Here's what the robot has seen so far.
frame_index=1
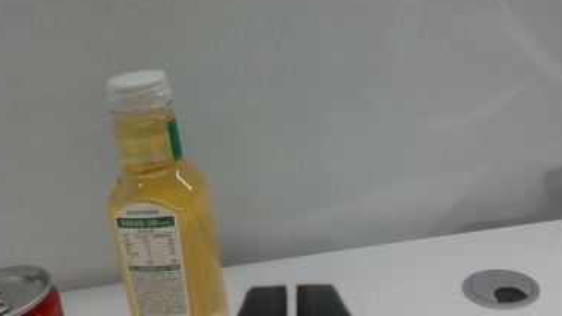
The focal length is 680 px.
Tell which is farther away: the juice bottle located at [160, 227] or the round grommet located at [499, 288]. round grommet
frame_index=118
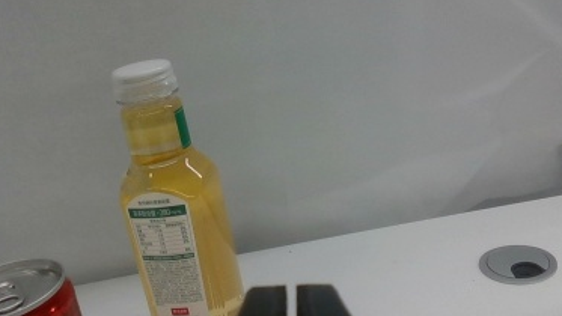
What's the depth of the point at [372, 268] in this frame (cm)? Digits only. 55.4
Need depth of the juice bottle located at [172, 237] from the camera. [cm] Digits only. 43.9
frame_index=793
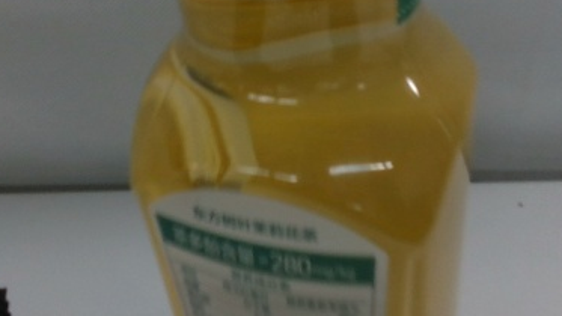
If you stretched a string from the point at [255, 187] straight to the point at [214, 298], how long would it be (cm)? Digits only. 2.9
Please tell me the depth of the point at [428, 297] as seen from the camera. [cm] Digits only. 23.5
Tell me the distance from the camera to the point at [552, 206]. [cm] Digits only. 27.2
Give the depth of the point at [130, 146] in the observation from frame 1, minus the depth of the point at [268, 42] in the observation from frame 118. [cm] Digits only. -14.1
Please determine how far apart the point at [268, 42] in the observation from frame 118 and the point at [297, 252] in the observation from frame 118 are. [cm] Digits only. 18.4
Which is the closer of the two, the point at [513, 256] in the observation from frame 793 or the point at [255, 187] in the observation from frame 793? point at [255, 187] in the observation from frame 793
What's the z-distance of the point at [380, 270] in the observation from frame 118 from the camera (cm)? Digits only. 54.9
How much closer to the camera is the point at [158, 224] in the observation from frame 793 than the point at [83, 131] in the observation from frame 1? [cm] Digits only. 45.3
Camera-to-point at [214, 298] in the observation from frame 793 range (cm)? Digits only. 12.4
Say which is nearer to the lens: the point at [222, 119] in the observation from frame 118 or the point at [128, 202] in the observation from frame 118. point at [128, 202] in the observation from frame 118
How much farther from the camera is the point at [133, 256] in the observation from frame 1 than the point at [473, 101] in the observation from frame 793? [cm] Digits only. 15.7
